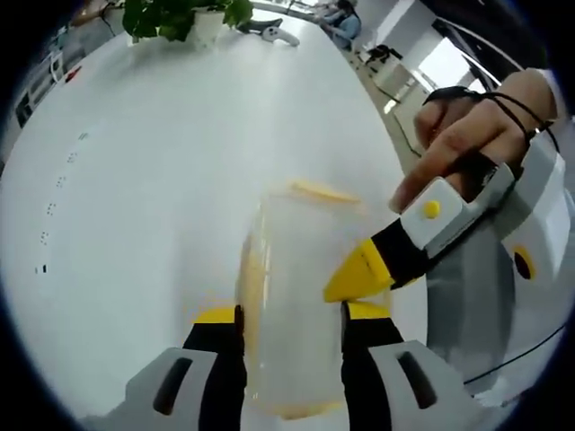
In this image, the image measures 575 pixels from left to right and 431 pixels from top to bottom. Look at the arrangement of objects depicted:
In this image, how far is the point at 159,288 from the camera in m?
0.140

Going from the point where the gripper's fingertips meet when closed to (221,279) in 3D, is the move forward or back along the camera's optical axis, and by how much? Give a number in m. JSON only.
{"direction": "forward", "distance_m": 0.043}

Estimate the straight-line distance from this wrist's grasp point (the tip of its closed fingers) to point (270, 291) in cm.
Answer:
6.4

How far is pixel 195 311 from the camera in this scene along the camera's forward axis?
0.481 feet

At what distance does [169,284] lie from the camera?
0.146 m

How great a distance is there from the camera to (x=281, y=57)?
0.390 m

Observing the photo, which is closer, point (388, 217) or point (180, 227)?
point (180, 227)

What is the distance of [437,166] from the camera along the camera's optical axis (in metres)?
0.076

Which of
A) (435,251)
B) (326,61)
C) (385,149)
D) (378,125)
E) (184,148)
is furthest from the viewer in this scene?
(326,61)

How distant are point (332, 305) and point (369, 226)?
4.90 inches

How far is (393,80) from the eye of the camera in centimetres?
240.6

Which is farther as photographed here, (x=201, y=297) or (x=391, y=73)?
(x=391, y=73)

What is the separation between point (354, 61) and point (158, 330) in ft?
15.208

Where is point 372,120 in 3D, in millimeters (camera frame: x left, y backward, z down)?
(-193, -392, -232)

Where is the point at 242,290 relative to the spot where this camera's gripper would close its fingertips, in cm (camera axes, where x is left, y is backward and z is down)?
(4.6, -4.6, 2.1)

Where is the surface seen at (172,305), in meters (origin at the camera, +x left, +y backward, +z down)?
(0.114, -0.139, 0.084)

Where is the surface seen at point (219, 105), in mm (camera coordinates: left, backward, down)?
(114, -246, -173)

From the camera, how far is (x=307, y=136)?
0.923 ft

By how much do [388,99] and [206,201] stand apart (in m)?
3.695

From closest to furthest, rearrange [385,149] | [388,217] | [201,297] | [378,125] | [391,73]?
[201,297], [388,217], [385,149], [378,125], [391,73]

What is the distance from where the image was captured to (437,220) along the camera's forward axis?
6.3cm

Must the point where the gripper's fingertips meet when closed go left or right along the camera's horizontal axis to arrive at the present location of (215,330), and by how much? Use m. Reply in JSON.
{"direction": "left", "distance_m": 0.033}

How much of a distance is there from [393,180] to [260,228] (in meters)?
0.270

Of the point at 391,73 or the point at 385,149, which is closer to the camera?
the point at 385,149

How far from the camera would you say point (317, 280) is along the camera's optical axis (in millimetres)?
202

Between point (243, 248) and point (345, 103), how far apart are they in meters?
0.392
